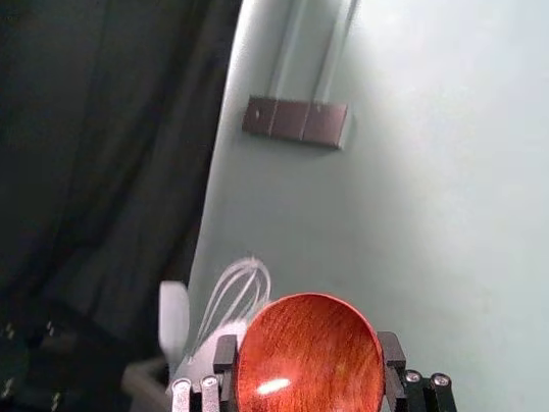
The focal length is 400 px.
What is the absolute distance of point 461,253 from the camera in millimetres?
709

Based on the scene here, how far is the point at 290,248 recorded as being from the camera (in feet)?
2.942

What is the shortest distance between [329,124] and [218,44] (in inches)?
14.02

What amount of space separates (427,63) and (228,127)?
0.484 meters

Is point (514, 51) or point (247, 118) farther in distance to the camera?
point (247, 118)

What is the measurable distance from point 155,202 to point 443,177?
0.626 metres

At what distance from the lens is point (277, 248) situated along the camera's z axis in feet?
3.001

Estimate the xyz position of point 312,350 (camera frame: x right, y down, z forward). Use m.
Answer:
(0.016, 0.058, 0.163)

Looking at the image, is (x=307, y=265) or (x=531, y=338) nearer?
(x=531, y=338)

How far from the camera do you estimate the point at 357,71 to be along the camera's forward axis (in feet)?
2.764

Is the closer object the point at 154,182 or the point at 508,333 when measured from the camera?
the point at 508,333

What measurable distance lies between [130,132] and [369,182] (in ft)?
1.706

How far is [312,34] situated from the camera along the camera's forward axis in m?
0.908

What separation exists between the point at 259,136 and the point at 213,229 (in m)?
0.262

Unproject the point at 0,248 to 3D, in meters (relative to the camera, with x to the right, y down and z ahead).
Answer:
(-0.510, 0.079, 0.749)

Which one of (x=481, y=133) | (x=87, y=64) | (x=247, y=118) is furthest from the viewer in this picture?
(x=247, y=118)

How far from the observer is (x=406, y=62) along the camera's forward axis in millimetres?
788

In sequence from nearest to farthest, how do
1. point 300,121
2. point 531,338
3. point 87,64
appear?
point 531,338 < point 87,64 < point 300,121

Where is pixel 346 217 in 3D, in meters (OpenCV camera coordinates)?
(0.149, 0.024, 0.832)

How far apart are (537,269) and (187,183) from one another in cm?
74.4

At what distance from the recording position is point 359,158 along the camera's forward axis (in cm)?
82.5

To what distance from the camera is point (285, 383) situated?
160 millimetres

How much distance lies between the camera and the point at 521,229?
664 mm
